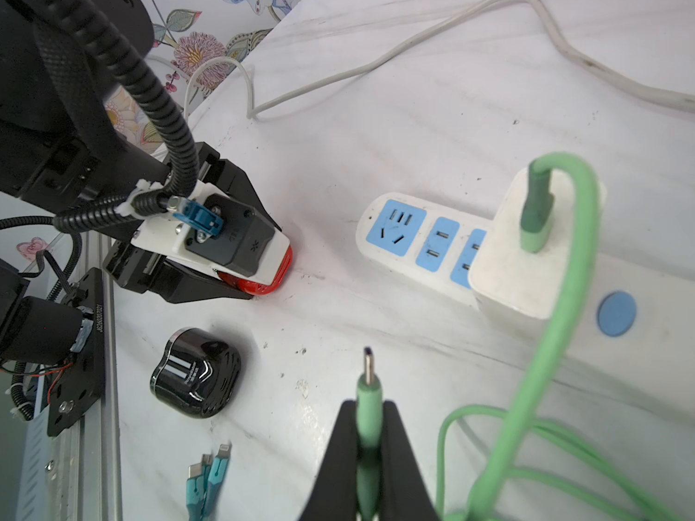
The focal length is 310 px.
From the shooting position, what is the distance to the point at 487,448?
0.160 metres

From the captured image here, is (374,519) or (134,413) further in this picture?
(134,413)

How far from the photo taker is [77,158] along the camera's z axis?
16.9 centimetres

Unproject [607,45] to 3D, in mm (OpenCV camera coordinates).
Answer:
(192, -147, 210)

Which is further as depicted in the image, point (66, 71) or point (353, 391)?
point (353, 391)

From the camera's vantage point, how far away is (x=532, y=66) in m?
0.236

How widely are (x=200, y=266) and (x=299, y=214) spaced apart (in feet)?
0.442

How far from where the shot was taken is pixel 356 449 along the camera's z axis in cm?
7.7

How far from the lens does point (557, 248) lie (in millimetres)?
102

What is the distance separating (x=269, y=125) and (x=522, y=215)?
37.5 centimetres

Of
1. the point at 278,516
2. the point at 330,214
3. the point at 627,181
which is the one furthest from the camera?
the point at 330,214

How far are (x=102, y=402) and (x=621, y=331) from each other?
0.437 metres

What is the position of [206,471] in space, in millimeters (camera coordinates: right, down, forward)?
(-101, 142, 239)

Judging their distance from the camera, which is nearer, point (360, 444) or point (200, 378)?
point (360, 444)

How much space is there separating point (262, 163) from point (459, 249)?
276mm

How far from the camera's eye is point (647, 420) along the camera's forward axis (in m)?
0.133

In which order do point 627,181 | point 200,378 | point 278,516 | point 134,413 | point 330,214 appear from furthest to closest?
point 134,413, point 330,214, point 200,378, point 278,516, point 627,181

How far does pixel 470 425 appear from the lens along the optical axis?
16.7cm

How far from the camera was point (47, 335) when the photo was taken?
1.182 feet

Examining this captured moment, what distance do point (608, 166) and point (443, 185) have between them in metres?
0.103

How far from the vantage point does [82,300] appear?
0.424 m

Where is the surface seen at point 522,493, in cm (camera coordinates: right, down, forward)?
(8.3, 10.3, 14.6)

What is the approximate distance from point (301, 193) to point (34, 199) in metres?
0.189
